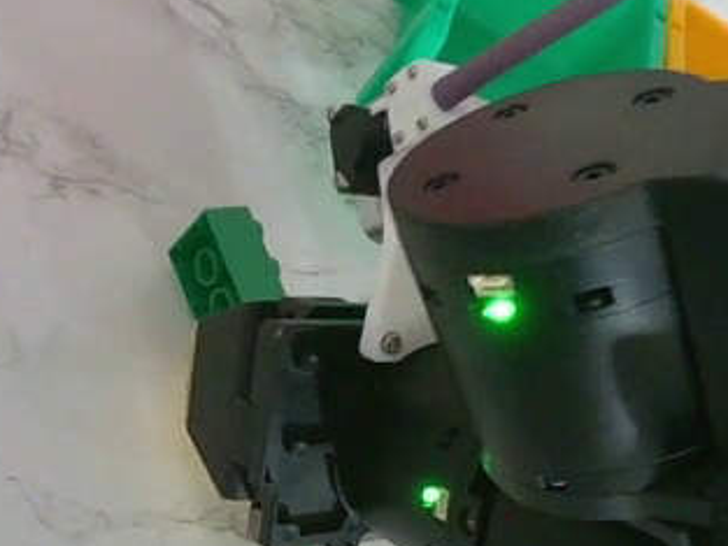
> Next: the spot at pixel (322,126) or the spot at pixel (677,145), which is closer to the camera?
The spot at pixel (677,145).
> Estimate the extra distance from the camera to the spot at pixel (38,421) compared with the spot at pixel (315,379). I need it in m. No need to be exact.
0.06 m.
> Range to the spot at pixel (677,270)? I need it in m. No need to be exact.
0.13 m.
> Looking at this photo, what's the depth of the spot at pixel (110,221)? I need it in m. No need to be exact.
0.34 m.
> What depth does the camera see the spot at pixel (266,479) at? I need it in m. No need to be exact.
0.23 m.
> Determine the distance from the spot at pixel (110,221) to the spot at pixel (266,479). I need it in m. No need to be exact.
0.15 m.
